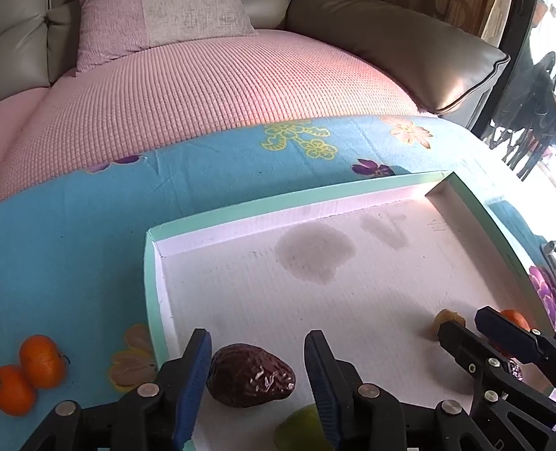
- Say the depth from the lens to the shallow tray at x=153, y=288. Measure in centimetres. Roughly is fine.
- Around 15 centimetres
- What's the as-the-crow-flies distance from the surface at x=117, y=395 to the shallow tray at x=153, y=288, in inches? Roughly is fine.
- Around 3 inches
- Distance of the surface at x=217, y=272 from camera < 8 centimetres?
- No
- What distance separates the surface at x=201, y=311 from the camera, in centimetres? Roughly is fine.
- Around 17 centimetres
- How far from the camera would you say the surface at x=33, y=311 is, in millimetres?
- Around 147 millimetres
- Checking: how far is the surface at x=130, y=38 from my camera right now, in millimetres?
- Around 444 millimetres
